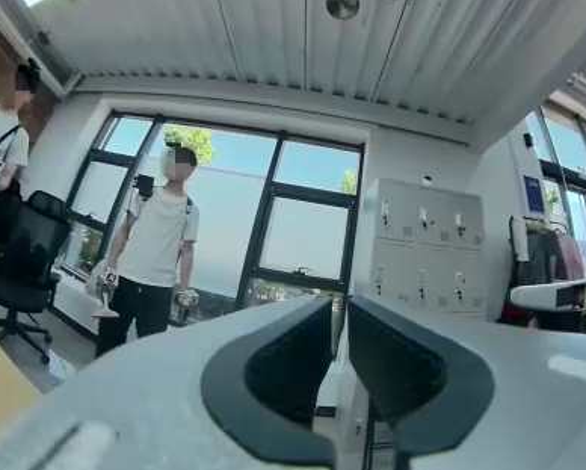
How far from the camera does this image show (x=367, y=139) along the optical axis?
211.0 centimetres

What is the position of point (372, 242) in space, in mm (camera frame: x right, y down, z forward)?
(500, 60, 1412)

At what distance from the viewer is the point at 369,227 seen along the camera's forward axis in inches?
61.98

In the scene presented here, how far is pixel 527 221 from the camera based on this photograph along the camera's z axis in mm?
1543

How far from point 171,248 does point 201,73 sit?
1.982 meters

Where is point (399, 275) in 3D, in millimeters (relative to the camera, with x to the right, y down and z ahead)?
(657, 279, 1358)

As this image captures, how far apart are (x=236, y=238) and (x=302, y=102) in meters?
1.505

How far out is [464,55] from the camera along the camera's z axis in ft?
3.726

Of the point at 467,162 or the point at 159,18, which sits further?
the point at 467,162

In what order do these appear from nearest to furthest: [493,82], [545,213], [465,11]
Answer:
[465,11] < [493,82] < [545,213]

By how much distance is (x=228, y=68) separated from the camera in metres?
1.985

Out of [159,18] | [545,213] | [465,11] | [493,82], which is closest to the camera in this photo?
[465,11]

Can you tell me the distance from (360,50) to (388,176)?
118.3cm

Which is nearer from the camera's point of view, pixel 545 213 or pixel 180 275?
pixel 180 275

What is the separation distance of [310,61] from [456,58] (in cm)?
131.5

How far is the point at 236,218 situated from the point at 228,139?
948 mm

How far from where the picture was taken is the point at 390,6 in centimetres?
98.9

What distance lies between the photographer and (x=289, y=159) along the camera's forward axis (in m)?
2.397

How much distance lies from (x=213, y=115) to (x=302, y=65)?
1.187 metres

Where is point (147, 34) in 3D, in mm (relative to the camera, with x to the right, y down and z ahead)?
(-1604, -1887, 1615)

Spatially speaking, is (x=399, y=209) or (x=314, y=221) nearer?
(x=399, y=209)

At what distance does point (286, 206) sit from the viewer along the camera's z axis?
2.270m

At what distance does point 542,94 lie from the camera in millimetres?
926
